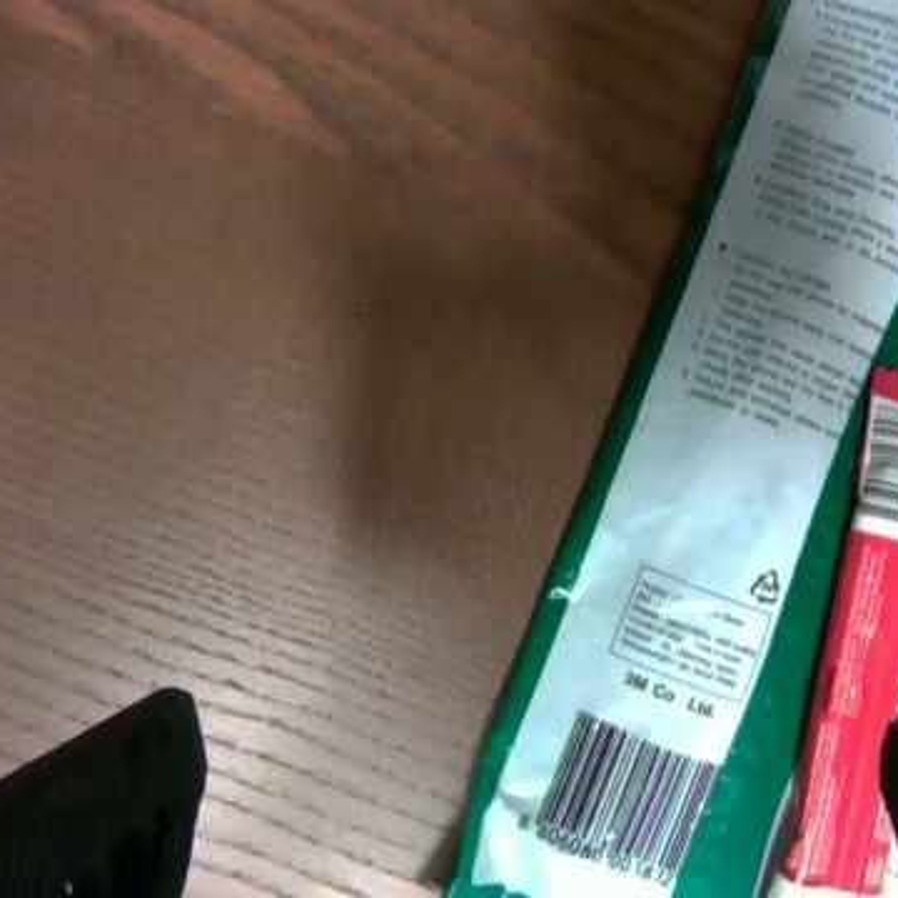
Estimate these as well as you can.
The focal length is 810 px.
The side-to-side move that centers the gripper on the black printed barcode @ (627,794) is 2cm to the right.
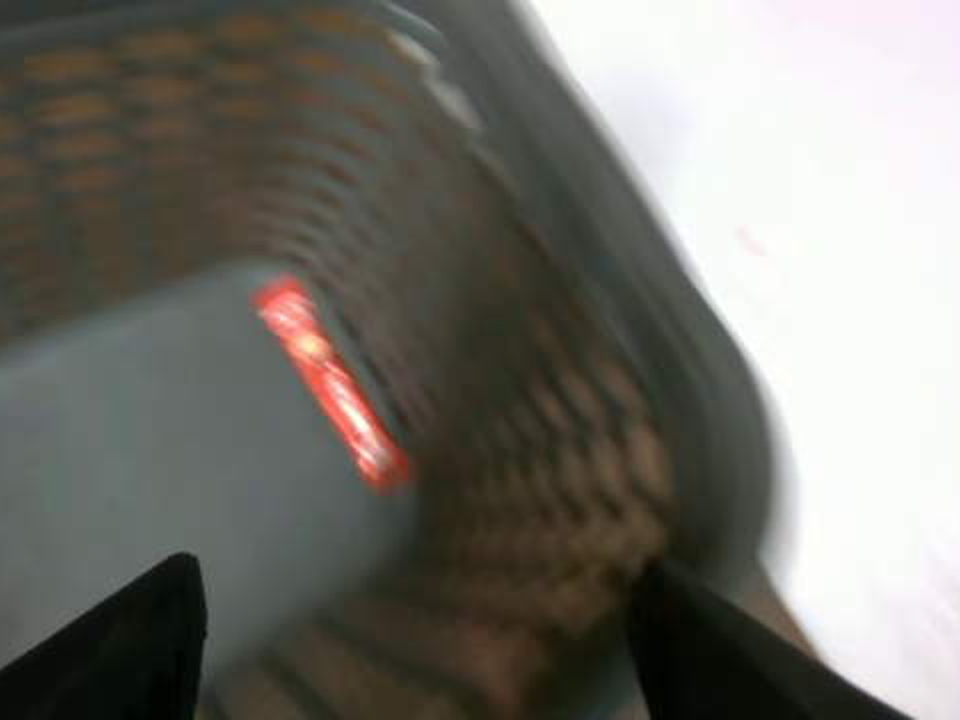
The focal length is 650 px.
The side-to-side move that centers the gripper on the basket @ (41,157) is 14cm to the left.
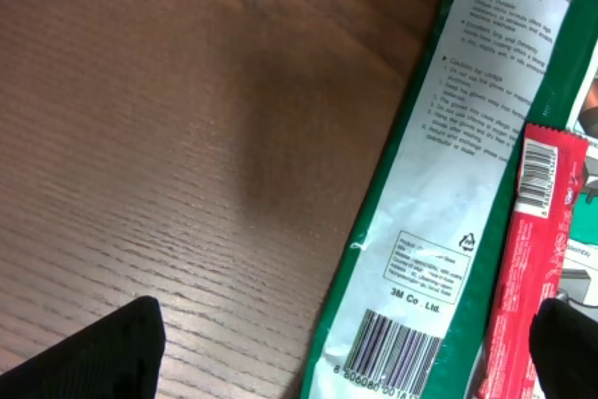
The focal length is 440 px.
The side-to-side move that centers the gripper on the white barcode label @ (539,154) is 9cm to the right.
